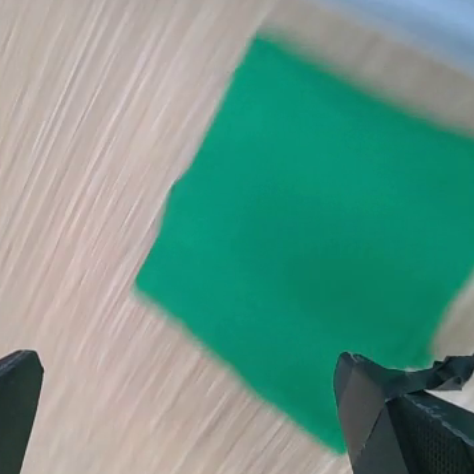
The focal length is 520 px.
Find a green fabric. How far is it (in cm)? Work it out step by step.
Location: (329, 218)
Opposite edges: (243, 377), (397, 108)
Apparent span = √((397 - 243)² + (377 - 108)²) = 310 px
Physical span ≈ 18.5 cm
Distance = focal length × physical span / apparent span = 520 × 18.5 / 310 = 31.0 cm
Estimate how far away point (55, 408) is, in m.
0.44
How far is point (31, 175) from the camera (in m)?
0.45
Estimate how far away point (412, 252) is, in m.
0.28
